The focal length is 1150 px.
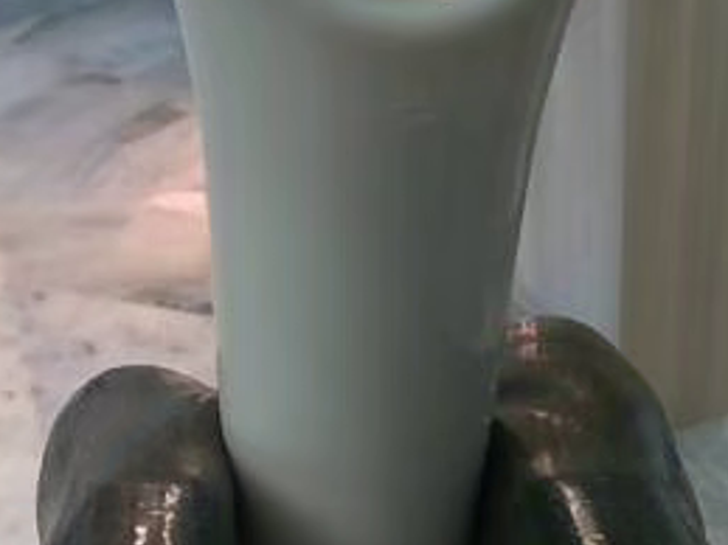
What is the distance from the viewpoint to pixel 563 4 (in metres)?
0.07

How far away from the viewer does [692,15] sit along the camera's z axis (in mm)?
932

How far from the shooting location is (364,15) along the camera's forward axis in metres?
0.06

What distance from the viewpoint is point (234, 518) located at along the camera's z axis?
0.08 metres

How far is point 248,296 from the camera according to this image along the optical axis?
0.07 m

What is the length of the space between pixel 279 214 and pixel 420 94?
1.1cm

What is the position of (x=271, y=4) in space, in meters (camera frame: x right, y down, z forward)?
(-0.005, -0.014, 0.063)

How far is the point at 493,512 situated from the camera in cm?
8.4

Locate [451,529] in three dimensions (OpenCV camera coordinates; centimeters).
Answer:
(0.6, 1.9, 8.4)

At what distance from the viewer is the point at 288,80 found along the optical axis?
0.07 m

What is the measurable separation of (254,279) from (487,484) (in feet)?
0.08

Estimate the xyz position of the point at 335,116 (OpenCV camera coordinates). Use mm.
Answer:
(-2, -9, 65)

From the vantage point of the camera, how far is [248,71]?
0.07 metres

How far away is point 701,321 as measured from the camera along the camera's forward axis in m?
1.09
